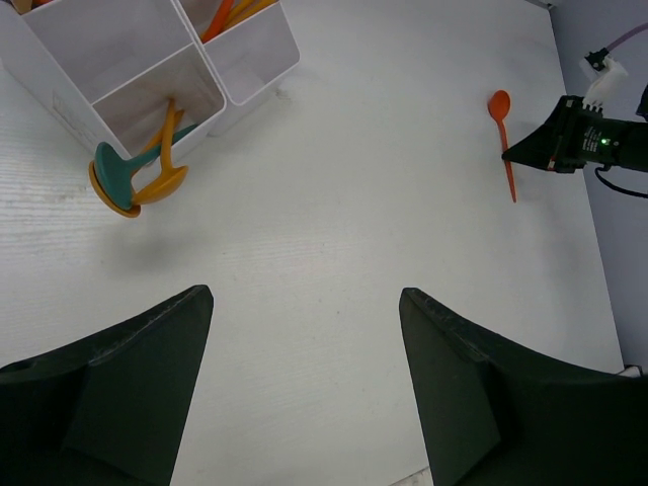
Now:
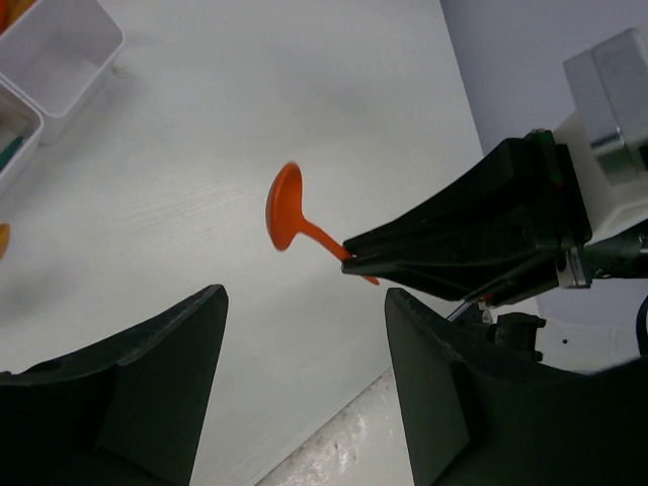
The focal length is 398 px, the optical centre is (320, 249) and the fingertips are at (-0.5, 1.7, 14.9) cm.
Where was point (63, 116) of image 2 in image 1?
[240, 106]
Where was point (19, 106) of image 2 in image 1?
[212, 91]
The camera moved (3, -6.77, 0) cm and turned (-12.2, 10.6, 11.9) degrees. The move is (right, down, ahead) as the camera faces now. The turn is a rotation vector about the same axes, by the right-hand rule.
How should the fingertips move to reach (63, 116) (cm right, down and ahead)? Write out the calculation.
Same point in image 1: (240, 106)
Lens distortion: small
Corrected for the turn = (240, 106) rotated by (12.2, -10.6, -11.9) degrees = (103, 19)
Parallax in y = 19 - 116 = -97 px
Pixels from centre = 19 - 249 = -230 px
Depth = (focal length * move down - pixels from centre * move ahead) / parallax = (398 * (-6.77) - (-230) * 0) / (-97) = (-2694.46 - 0) / (-97) = -2694.46 / (-97) = 27.8 cm
Right of the camera: about -18.3 cm
Down from the camera: about -9.4 cm
Offset = (right, down, depth) - fingertips = (-18.3, -9.4, 27.8) - (-0.5, 1.7, 14.9) = (-17.8, -11.1, 12.9) cm
Between the fingers? no
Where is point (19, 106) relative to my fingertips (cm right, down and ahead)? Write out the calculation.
Same point in image 1: (212, 91)
Lens distortion: small
Corrected for the turn = (212, 91) rotated by (12.2, -10.6, -11.9) degrees = (62, 4)
Parallax in y = 4 - 106 = -102 px
Pixels from centre = 4 - 249 = -245 px
Depth = (focal length * move down - pixels from centre * move ahead) / parallax = (398 * (-6.77) - (-245) * 0) / (-102) = (-2694.46 - 0) / (-102) = -2694.46 / (-102) = 26.4 cm
Right of the camera: about -20.3 cm
Down from the camera: about -9.6 cm
Offset = (right, down, depth) - fingertips = (-20.3, -9.6, 26.4) - (-0.5, 1.7, 14.9) = (-19.8, -11.3, 11.5) cm
Between the fingers? no
